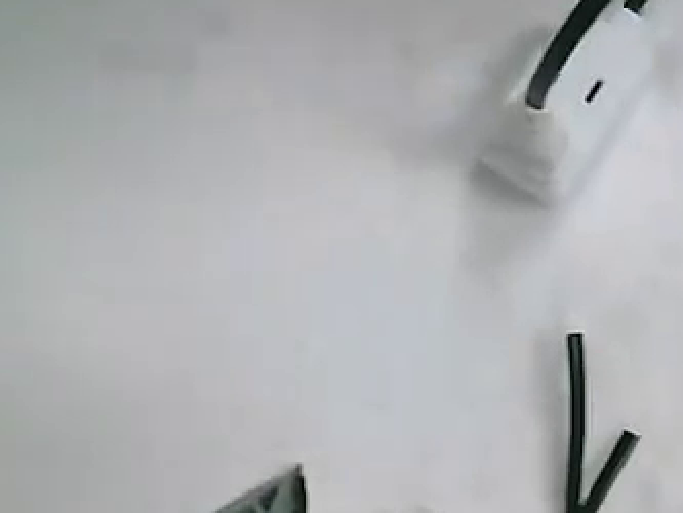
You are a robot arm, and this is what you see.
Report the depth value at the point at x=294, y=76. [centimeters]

30.4 centimeters

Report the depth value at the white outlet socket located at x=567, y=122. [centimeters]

28.2 centimeters

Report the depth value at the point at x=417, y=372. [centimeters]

28.6 centimeters

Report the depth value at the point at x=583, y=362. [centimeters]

27.1 centimeters

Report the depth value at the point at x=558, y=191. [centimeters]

28.1 centimeters

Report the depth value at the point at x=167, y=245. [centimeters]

31.0 centimeters

